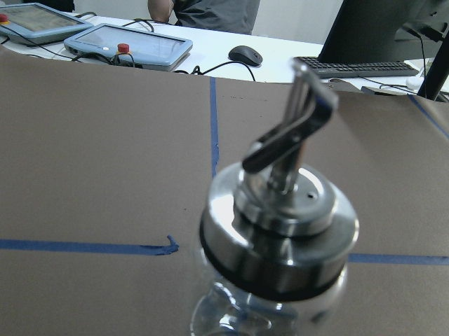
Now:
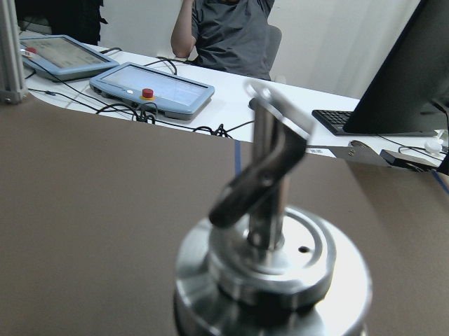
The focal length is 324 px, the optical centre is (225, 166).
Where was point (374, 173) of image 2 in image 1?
[351, 99]
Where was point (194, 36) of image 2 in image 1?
[172, 0]
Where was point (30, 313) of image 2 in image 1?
[12, 215]
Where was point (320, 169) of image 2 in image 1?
hidden
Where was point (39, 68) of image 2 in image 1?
[12, 33]
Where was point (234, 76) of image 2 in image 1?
[213, 32]
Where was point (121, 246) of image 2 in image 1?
[98, 162]
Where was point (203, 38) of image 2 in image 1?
[181, 1]
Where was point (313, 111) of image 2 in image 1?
[294, 58]
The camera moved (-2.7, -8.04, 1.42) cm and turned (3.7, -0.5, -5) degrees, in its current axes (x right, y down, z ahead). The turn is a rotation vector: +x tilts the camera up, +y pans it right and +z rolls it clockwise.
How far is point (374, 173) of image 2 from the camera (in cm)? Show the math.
Same point in image 1: (351, 99)
Lens distortion: small
With the camera's turn undone = (351, 99) rotated by (-3.7, 0.5, 5) degrees = (357, 132)
Parallax in y = 132 - 173 = -41 px
Pixels from centre = 132 - 166 = -34 px
Depth = (focal length × move down - pixels from centre × move ahead) / parallax = (324 × (-8.04) - (-34) × 1.42) / (-41) = (-2604.96 - (-48.28)) / (-41) = -2556.68 / (-41) = 62.4 cm
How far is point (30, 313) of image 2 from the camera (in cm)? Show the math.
Same point in image 1: (12, 215)
Lens distortion: small
With the camera's turn undone = (12, 215) rotated by (-3.7, 0.5, 5) degrees = (10, 217)
Parallax in y = 217 - 313 = -96 px
Pixels from centre = 217 - 166 = 51 px
Depth = (focal length × move down - pixels from centre × move ahead) / parallax = (324 × (-8.04) - 51 × 1.42) / (-96) = (-2604.96 - 72.42) / (-96) = -2677.38 / (-96) = 27.9 cm
